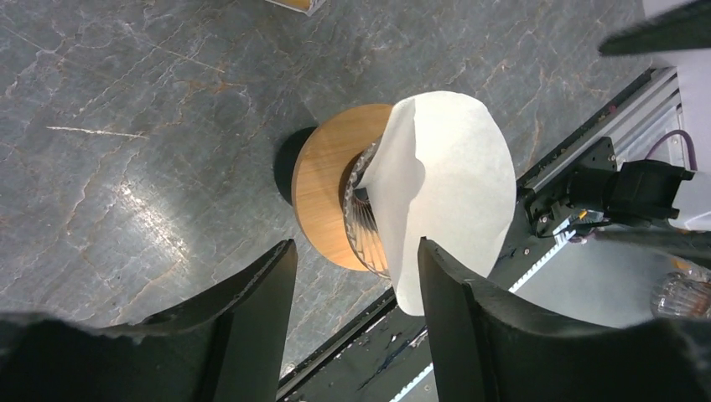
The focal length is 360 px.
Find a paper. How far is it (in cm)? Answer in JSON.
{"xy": [438, 180], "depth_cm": 17.9}
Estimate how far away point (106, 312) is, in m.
0.326
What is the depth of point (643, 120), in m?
0.621
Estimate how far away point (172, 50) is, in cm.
31.1
